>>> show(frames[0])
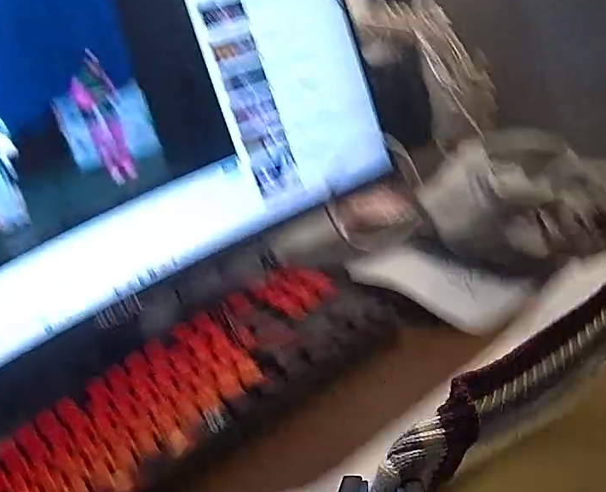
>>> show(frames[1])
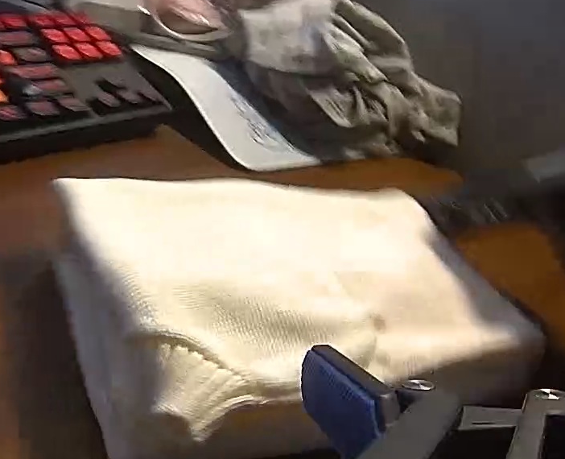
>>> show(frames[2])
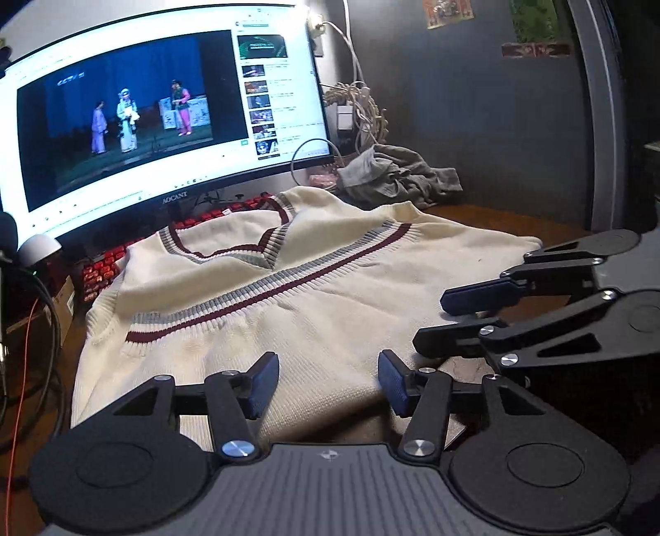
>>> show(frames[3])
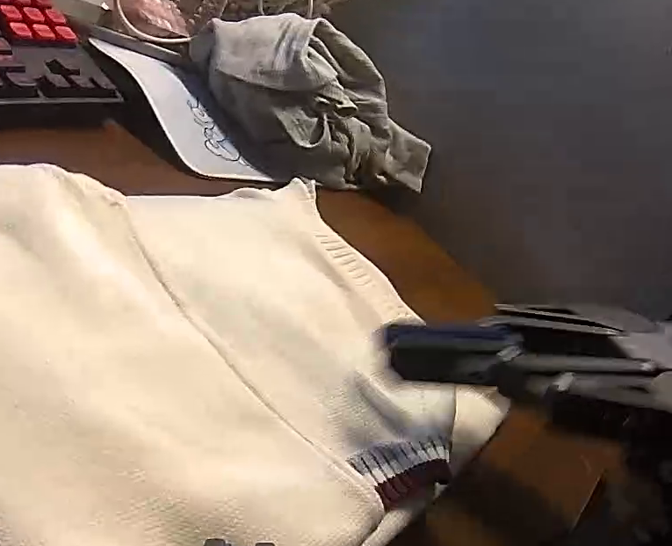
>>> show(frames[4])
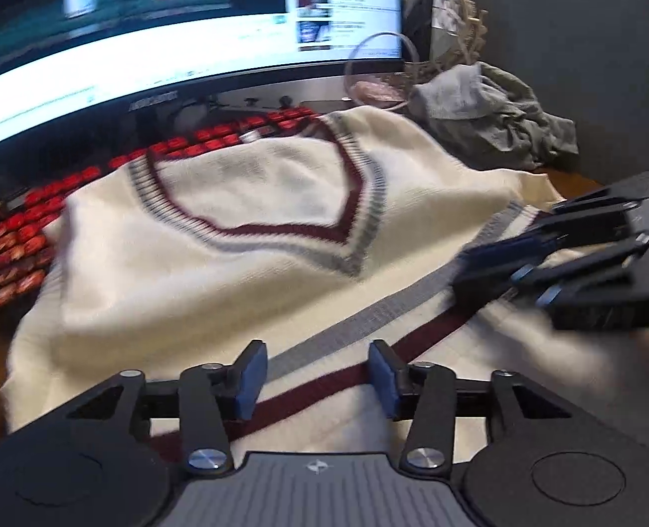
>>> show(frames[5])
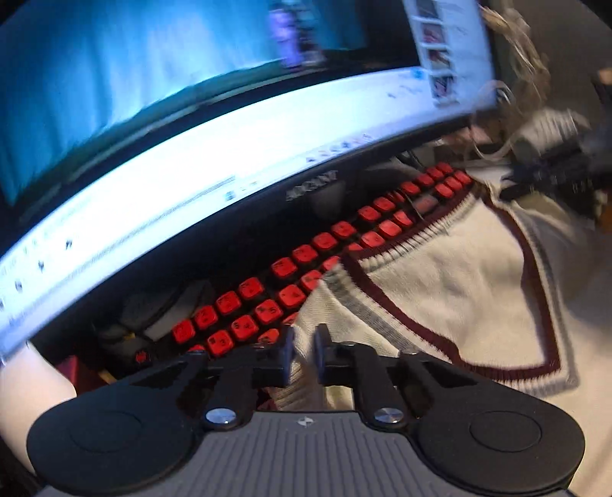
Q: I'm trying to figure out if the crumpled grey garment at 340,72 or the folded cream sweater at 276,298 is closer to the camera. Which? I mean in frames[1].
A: The folded cream sweater
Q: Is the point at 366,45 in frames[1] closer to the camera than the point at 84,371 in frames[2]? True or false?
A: False
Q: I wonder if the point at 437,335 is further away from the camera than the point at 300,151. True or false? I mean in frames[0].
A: False
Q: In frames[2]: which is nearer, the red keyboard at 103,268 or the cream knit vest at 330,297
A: The cream knit vest
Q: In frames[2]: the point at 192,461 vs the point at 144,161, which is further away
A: The point at 144,161
